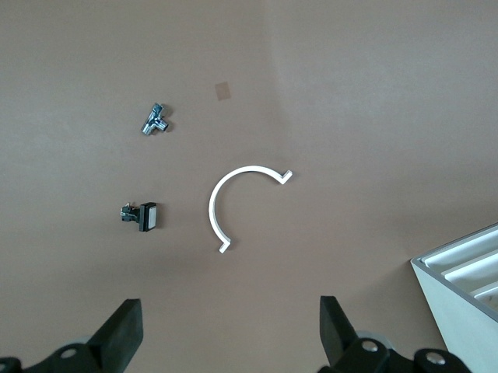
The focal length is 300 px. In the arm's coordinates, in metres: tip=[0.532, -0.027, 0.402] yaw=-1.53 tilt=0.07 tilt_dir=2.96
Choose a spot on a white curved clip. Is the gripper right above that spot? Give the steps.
White curved clip: at (282, 179)
Spot straight below the gripper: (249, 190)
Offset right in the image ~ 0.061 m
Offset up in the image ~ 0.023 m
Image right, in the arm's axes = (cos(yaw), sin(yaw)) = (cos(-1.53), sin(-1.53)) = (0.041, -0.999)
Image up, in the arm's axes = (-sin(yaw), cos(yaw)) = (0.999, 0.041)
Move = offset right * image right + offset up * image up = 0.061 * (0.041, -0.999) + 0.023 * (0.999, 0.041) = (0.025, -0.060) m
Target = tip + move = (0.532, -0.027) + (0.025, -0.060) = (0.557, -0.087) m
Length of the move = sqrt(0.025**2 + (-0.060)**2) = 0.065 m
Lined up (within 0.02 m)? 0.065 >= 0.02, so no
